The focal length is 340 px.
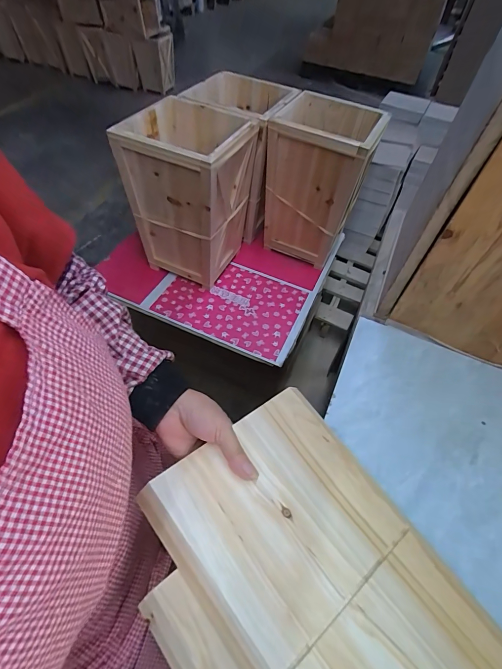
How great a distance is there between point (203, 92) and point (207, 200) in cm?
44.9

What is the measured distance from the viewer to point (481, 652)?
299 millimetres

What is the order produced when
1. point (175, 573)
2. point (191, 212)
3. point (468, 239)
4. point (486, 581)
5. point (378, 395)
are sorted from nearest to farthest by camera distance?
point (175, 573) < point (486, 581) < point (468, 239) < point (378, 395) < point (191, 212)

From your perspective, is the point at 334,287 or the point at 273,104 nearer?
the point at 273,104

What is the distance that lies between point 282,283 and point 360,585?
796 millimetres

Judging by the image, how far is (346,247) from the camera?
164.1 centimetres

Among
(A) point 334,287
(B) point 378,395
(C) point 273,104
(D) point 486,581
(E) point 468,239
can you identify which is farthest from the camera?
(A) point 334,287

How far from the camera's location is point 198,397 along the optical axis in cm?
39.3

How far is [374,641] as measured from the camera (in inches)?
11.67

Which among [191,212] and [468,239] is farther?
[191,212]

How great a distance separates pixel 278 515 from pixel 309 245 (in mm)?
809

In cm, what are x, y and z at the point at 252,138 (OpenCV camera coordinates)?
(0.4, -46.6, 80.4)

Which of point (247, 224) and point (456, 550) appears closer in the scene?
point (456, 550)

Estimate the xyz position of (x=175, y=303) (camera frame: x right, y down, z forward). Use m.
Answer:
(-0.209, -0.087, 0.936)

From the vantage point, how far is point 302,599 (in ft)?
1.01

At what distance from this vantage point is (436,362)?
523 mm

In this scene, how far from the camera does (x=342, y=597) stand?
1.029ft

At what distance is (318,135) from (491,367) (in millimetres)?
601

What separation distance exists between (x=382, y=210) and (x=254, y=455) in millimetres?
1389

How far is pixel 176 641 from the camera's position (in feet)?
0.98

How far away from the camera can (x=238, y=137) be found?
0.73 m

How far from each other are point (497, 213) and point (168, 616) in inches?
21.58

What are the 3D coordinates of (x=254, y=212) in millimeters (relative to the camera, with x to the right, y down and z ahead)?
(11, -365, 1008)
